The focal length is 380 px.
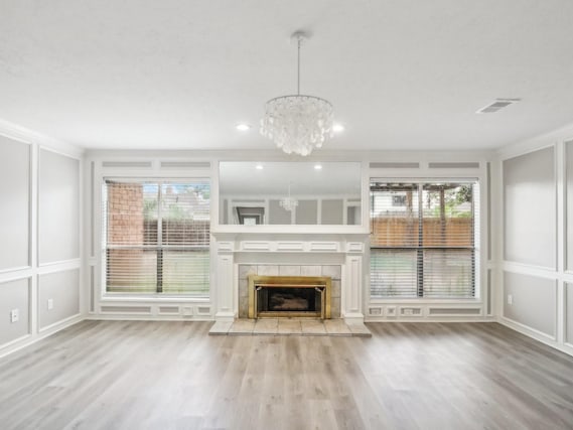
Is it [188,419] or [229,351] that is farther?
[229,351]

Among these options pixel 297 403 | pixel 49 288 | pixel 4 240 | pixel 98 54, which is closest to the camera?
pixel 98 54

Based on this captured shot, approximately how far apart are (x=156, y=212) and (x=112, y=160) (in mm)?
975

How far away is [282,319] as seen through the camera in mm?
5278

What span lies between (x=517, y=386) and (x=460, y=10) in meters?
3.03

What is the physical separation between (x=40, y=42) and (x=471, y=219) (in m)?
5.38

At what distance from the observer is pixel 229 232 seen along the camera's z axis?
5289 mm

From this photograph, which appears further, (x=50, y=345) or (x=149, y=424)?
(x=50, y=345)

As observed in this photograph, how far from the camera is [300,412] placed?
2.74m

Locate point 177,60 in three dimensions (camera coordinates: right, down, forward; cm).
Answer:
(-72, -102, 249)

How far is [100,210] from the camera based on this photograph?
5472 mm

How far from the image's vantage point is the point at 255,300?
5.33m

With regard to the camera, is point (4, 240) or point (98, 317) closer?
point (4, 240)

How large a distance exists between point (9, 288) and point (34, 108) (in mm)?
1946

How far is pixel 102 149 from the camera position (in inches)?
213

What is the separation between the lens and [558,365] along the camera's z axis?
3689mm

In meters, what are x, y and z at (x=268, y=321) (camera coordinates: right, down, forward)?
(-0.25, 1.47, 5.17)

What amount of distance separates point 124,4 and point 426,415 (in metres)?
3.18

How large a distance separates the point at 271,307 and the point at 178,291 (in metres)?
1.38

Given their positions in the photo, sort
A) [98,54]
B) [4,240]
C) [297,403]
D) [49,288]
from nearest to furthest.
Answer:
[98,54] < [297,403] < [4,240] < [49,288]

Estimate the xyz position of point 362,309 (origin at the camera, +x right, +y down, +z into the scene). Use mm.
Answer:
(1082, 1355, 5361)

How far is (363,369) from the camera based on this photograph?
359 centimetres

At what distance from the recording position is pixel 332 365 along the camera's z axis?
369cm
